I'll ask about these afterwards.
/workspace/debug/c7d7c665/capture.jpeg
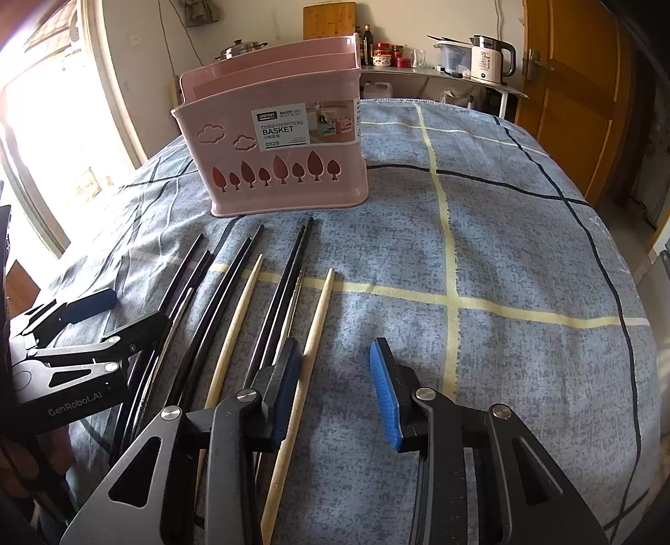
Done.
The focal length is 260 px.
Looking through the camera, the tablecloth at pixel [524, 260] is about 15 cm away.
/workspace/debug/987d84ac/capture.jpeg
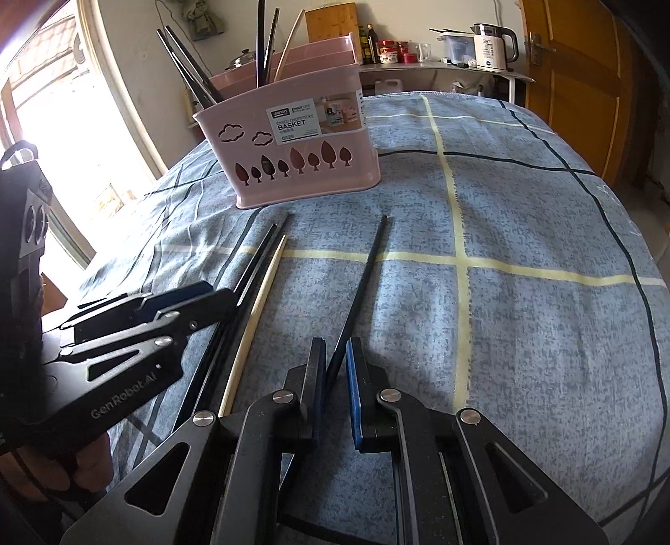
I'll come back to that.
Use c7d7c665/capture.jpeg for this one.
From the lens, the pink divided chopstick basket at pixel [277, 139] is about 16 cm away.
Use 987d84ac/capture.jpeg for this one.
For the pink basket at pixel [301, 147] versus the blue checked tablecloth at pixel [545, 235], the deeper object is the pink basket.
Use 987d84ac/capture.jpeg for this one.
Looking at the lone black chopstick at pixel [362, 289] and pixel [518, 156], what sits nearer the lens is the lone black chopstick at pixel [362, 289].
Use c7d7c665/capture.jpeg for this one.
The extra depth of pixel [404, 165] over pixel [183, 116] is 10 cm.
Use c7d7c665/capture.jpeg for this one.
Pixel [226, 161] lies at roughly 18 cm from the camera.
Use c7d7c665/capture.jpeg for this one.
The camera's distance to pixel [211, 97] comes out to 13 cm.
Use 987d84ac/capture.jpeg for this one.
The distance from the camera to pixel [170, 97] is 96 cm.
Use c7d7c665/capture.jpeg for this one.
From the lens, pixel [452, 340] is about 12 cm away.
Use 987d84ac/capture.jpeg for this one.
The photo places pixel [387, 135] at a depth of 28 cm.
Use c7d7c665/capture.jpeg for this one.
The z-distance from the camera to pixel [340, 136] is 16 cm.
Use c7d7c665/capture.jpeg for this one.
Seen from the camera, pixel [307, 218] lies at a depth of 20 cm.
